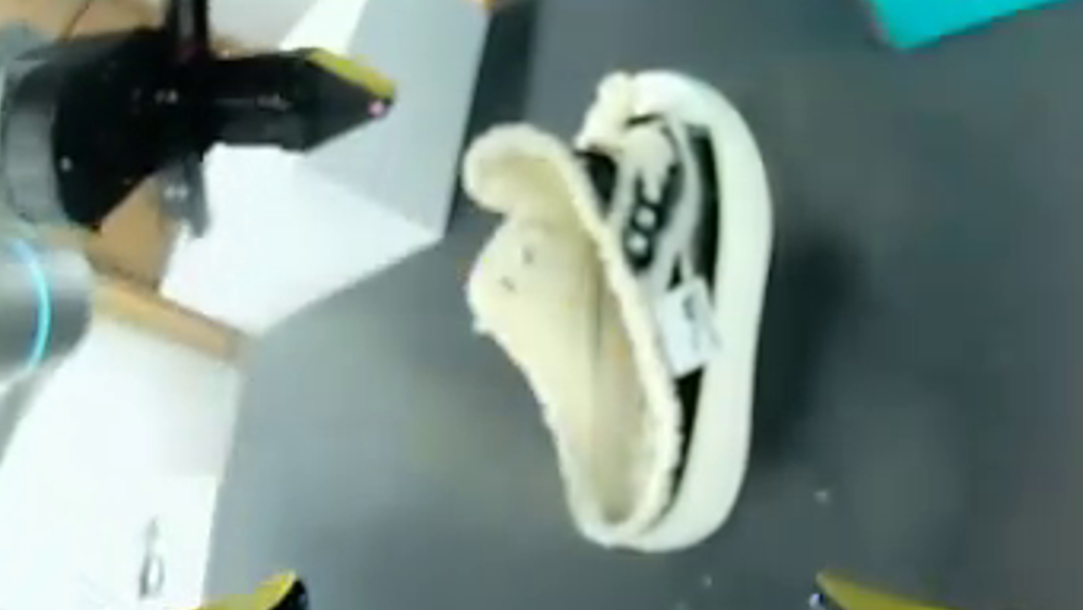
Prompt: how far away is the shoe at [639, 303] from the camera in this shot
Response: 0.264 m

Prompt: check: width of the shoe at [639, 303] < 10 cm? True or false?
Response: false

